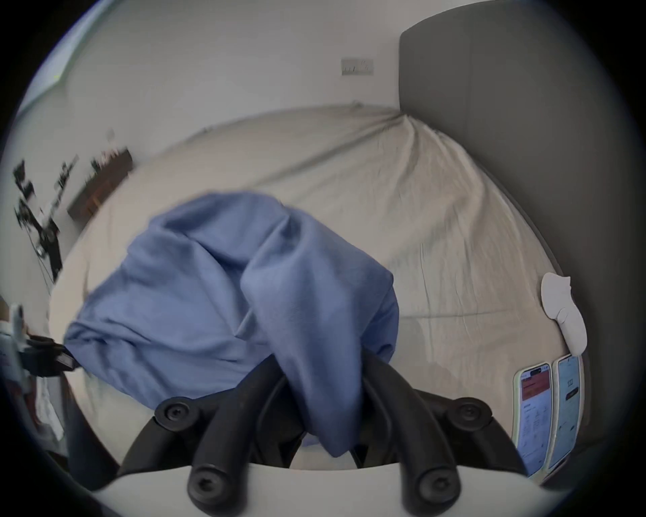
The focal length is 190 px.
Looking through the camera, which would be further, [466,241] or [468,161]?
[468,161]

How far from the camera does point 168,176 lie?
1.723 feet

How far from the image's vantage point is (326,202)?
28.1cm

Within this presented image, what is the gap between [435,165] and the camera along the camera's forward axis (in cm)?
34.4

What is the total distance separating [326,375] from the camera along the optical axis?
75 millimetres

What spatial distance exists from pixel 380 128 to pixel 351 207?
0.466m

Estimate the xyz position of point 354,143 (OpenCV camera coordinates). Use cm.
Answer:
(8.2, -29.5, 43.1)

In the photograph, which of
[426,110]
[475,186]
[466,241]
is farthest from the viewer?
[426,110]

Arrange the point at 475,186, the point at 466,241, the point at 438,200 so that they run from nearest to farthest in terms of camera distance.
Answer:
1. the point at 466,241
2. the point at 438,200
3. the point at 475,186

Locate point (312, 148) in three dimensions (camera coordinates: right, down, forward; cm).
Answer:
(-2.6, -28.0, 43.5)

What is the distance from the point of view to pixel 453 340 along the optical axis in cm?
14.2

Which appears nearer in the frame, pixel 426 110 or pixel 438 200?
pixel 438 200

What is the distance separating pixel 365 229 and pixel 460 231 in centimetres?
13.7

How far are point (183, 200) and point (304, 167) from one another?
0.299 m

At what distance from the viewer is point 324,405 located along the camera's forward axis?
0.069m

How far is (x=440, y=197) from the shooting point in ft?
0.874

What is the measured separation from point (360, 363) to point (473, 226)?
268 mm

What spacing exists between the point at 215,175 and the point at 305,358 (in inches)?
20.16

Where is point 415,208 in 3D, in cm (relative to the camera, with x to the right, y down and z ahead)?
(13.4, -7.4, 25.2)

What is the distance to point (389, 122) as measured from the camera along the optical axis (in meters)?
0.583

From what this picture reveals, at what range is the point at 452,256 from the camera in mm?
196

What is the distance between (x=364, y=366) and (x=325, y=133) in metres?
0.616

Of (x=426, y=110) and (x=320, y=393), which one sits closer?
(x=320, y=393)
